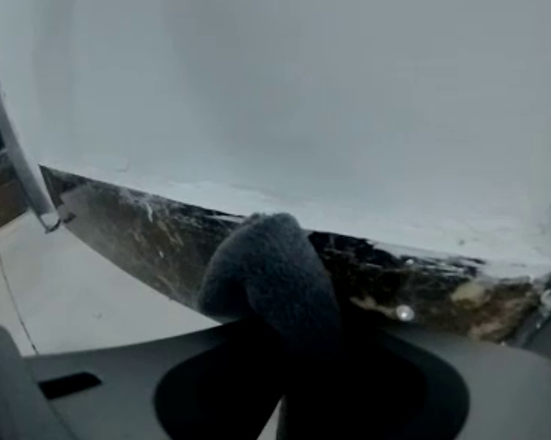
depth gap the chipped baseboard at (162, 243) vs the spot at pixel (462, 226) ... 91 mm
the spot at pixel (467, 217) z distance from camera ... 78 mm
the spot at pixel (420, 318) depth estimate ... 102 mm
